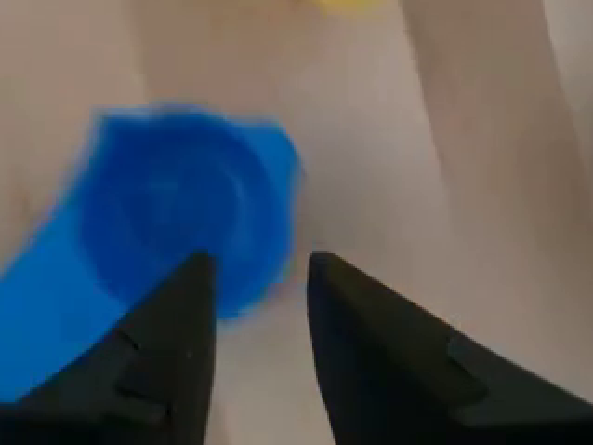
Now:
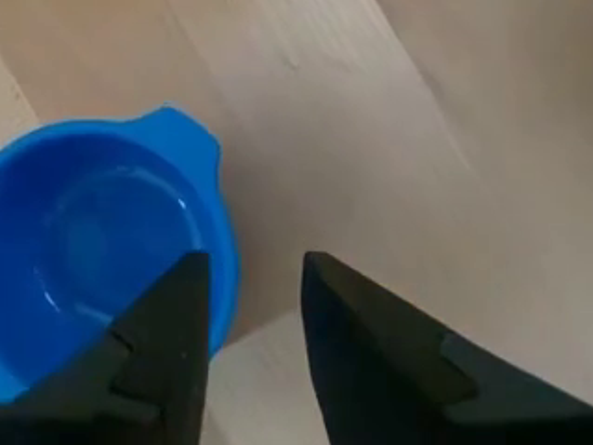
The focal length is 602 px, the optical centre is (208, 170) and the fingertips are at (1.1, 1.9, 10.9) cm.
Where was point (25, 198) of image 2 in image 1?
[138, 155]
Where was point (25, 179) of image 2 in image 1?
[150, 140]
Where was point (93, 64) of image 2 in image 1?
[205, 74]
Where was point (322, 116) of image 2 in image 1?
[362, 163]
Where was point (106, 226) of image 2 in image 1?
[187, 193]
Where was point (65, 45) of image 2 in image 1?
[188, 53]
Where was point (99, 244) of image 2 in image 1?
[180, 204]
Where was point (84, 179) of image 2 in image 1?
[189, 154]
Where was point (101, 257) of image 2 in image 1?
[178, 215]
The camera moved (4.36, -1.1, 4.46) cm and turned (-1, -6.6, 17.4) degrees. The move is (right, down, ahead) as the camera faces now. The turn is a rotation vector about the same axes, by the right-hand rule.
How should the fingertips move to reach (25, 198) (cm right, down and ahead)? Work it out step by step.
Match in image 1: (138, 155)
Lens distortion: small
Without the rotation = (138, 155) rotated by (1, 6.6, -17.4) degrees = (204, 156)
Disparity in x = 204 − 25 = 179 px
Pixels from centre = 204 − 208 = -4 px
Depth = (focal length × move right − pixels from centre × move ahead) / disparity = (602 × 4.36 − (-4) × 4.46) / 179 = (2624.72 − (-17.84)) / 179 = 2642.56 / 179 = 14.8 cm
Right of the camera = (x − centre x) × depth / focal length = (25 − 208) × 14.8 / 602 = -4.5 cm
Down from the camera = (y − centre y) × depth / focal length = (198 − 170) × 14.8 / 602 = 0.7 cm
From the fingertips = (right, down, depth) − fingertips = (-4.5, 0.7, 14.8) − (1.1, 1.9, 10.9) = (-5.6, -1.2, 3.9) cm
Between the fingers? no
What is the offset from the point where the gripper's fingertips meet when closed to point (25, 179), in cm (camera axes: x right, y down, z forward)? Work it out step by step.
Match in image 1: (150, 140)
Lens distortion: small
Without the rotation = (150, 140) rotated by (1, 6.6, -17.4) degrees = (211, 138)
Disparity in x = 211 − 25 = 186 px
Pixels from centre = 211 − 208 = 3 px
Depth = (focal length × move right − pixels from centre × move ahead) / disparity = (602 × 4.36 − 3 × 4.46) / 186 = (2624.72 − 13.38) / 186 = 2611.34 / 186 = 14.0 cm
Right of the camera = (x − centre x) × depth / focal length = (25 − 208) × 14.0 / 602 = -4.3 cm
Down from the camera = (y − centre y) × depth / focal length = (179 − 170) × 14.0 / 602 = 0.2 cm
From the fingertips = (right, down, depth) − fingertips = (-4.3, 0.2, 14.0) − (1.1, 1.9, 10.9) = (-5.4, -1.7, 3.1) cm
Between the fingers? no
